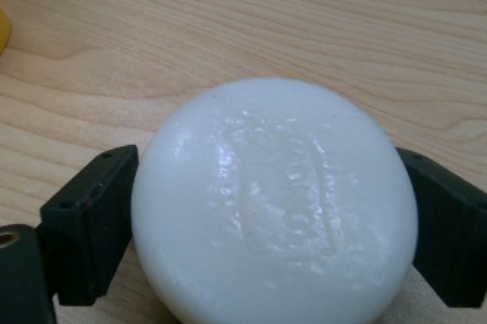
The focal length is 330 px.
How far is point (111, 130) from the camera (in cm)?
12.0
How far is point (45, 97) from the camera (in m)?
0.127
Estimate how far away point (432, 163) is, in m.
0.079
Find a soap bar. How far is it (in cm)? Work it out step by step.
Pixel: (277, 205)
Edge pixels: (132, 205), (416, 205)
Apparent size = 416 - 132 = 284 px
Physical size ~ 5.7 cm
Depth = focal length * physical size / apparent size = 330 * 5.7 / 284 = 6.6 cm
